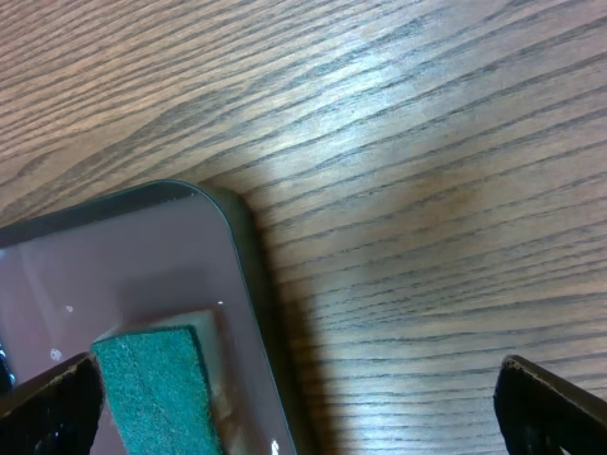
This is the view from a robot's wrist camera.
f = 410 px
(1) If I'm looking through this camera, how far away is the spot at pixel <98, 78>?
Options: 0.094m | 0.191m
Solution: 0.191m
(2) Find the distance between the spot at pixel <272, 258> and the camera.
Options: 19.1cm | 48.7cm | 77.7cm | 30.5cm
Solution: 19.1cm
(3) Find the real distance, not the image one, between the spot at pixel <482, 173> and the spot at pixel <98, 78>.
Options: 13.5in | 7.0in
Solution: 7.0in
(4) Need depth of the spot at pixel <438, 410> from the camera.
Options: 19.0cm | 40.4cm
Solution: 19.0cm
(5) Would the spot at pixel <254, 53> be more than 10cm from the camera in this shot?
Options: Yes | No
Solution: Yes
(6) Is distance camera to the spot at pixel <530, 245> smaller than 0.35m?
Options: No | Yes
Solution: Yes
